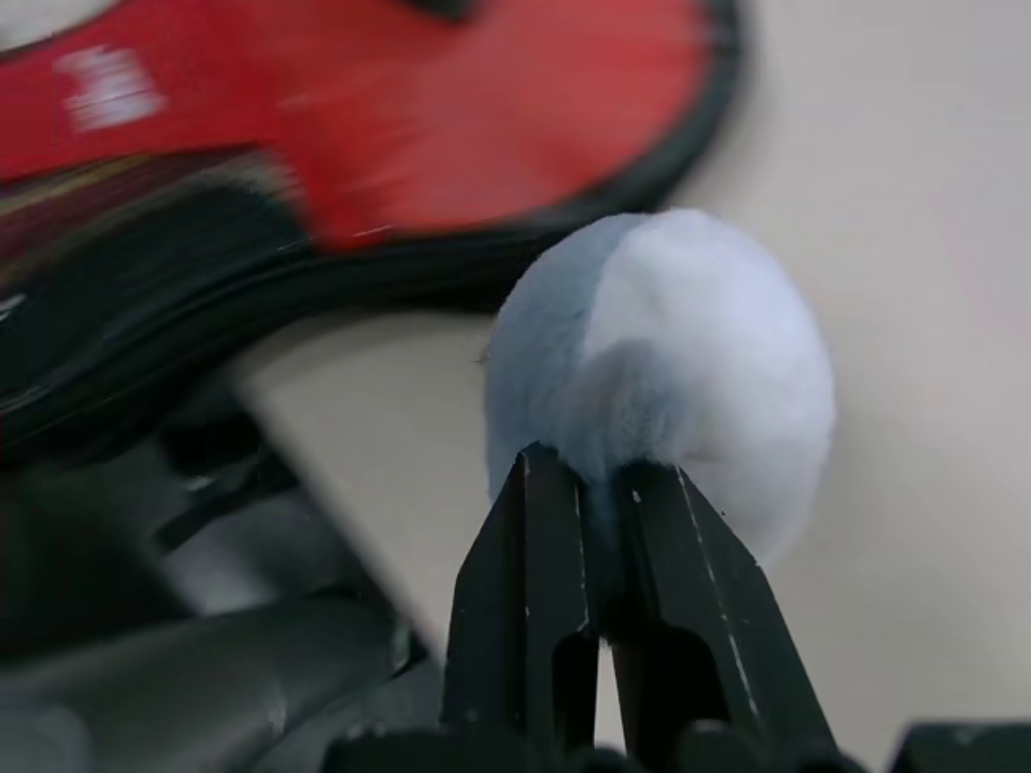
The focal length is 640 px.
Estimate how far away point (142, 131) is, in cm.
18.8
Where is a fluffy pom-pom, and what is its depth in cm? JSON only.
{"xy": [679, 372], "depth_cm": 8.9}
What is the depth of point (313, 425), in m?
0.186
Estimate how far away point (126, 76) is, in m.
0.192
